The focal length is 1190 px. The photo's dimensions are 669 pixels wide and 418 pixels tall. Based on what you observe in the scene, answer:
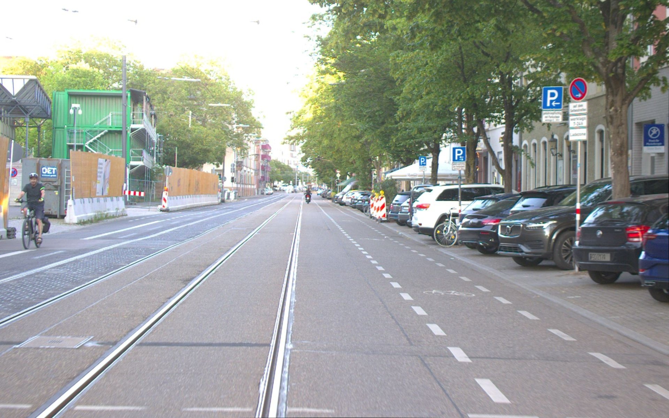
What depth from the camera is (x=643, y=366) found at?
1123 cm

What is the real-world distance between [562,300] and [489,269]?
6.84m

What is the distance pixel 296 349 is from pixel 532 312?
5338mm

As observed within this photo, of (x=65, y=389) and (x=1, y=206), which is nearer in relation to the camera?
(x=65, y=389)

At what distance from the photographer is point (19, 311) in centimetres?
1429

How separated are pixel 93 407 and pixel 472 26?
18.6 metres

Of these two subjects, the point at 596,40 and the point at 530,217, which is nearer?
the point at 530,217

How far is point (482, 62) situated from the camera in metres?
35.7

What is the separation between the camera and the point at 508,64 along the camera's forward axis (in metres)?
31.6

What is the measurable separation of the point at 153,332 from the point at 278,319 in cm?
175

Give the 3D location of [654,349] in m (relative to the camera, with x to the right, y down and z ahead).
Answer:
(3.38, 1.51, 12.54)

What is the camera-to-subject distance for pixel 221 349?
37.2 ft

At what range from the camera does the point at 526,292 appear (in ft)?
62.5

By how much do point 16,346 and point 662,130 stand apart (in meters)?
26.3

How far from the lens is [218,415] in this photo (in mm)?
8043

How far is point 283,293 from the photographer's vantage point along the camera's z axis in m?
17.2

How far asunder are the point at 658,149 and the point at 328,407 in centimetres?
2777

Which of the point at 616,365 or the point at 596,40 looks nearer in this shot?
the point at 616,365

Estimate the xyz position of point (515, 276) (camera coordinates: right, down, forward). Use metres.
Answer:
(3.36, 1.30, 21.93)

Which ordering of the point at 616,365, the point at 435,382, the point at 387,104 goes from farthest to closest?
the point at 387,104 → the point at 616,365 → the point at 435,382

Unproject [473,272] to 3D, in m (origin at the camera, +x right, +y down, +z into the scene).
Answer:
(2.74, 1.30, 23.19)

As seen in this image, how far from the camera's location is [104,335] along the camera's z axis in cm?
1217

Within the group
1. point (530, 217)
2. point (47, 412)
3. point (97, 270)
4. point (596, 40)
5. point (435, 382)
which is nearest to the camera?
point (47, 412)
